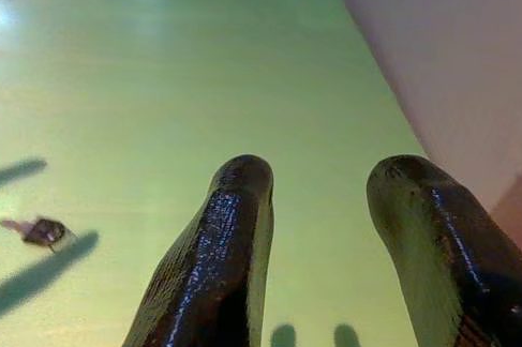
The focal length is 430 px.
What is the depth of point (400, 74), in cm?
50.6
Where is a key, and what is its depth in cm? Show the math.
Location: (43, 231)
Endpoints: (2, 220), (62, 238)
Size in pixels = √((62 − 2)² + (238 − 220)²) = 63 px
Physical size ≈ 4.0 cm
Distance = focal length × physical size / size in pixels = 430 × 4.0 / 63 = 27.3 cm
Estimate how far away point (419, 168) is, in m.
0.089
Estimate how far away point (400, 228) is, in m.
0.088
